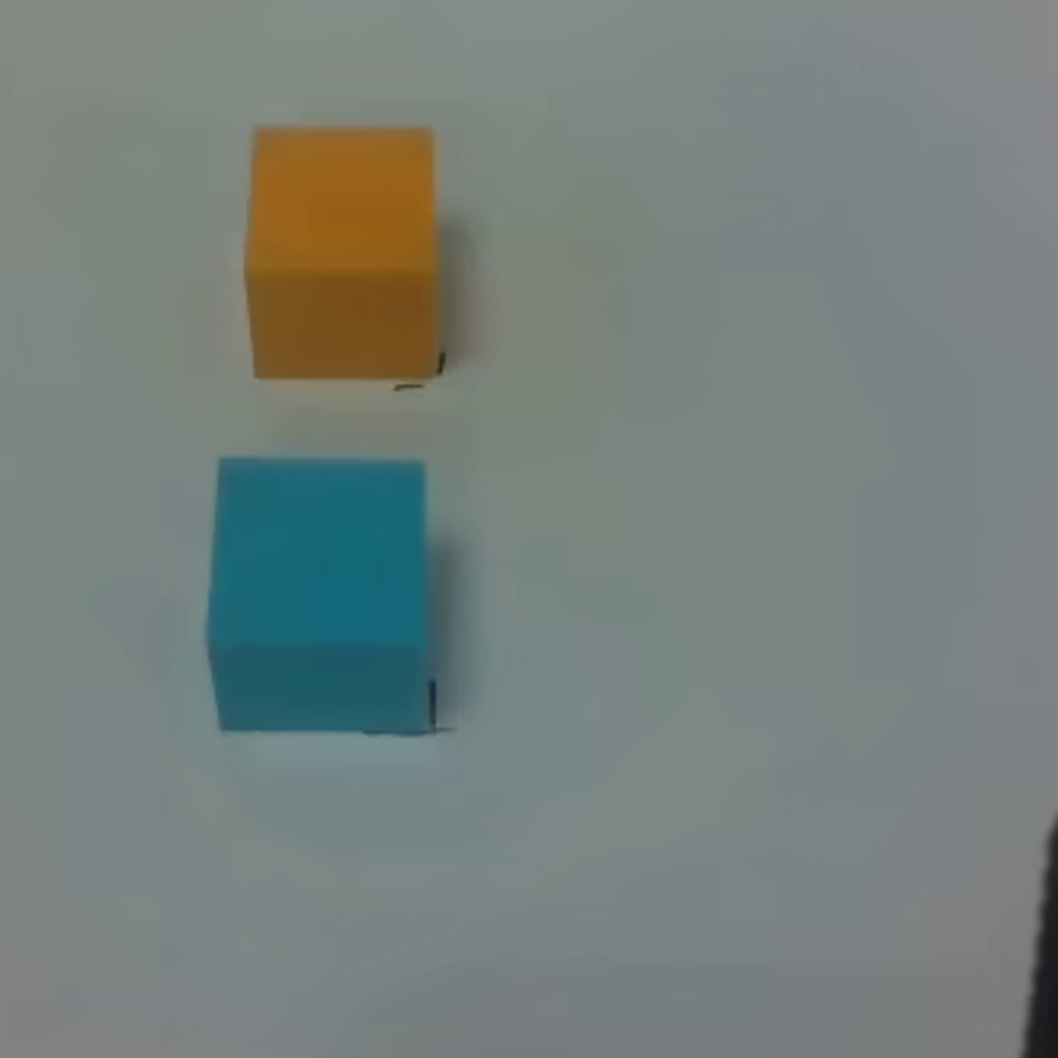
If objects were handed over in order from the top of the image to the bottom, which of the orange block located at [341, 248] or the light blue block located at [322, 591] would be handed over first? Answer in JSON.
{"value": "the orange block"}
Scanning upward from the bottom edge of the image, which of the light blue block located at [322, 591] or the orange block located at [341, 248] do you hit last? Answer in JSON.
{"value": "the orange block"}
